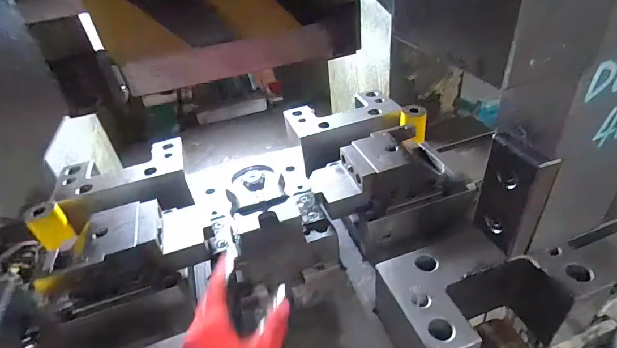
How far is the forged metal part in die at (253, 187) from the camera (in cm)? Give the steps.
Opposite edges: (226, 195), (284, 182)
True span ~ 9.7 cm
Apparent span = sqrt((284 - 226)**2 + (195 - 182)**2) = 59 px
Focal length ~ 360 px
Distance = focal length * true span / apparent span = 360 * 9.7 / 59 = 59.2 cm
